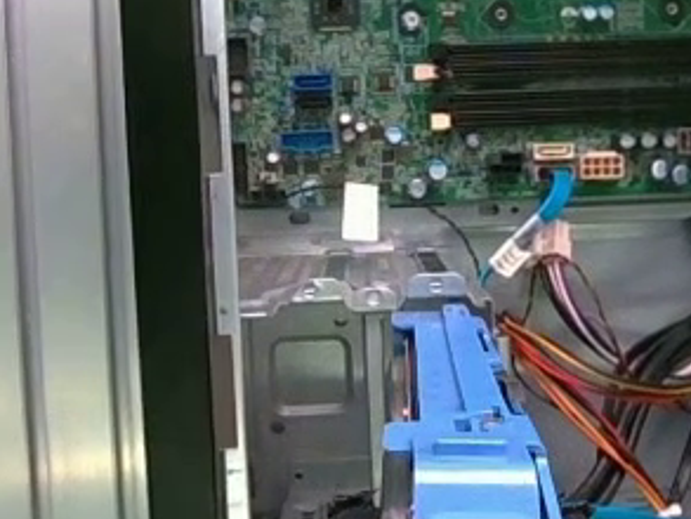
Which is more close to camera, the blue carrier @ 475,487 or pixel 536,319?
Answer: the blue carrier @ 475,487
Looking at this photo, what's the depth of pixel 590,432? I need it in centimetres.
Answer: 36.6cm
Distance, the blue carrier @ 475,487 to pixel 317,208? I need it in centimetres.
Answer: 28.5cm
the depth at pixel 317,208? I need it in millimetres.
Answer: 408mm
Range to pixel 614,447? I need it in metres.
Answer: 0.365m
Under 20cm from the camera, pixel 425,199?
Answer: no
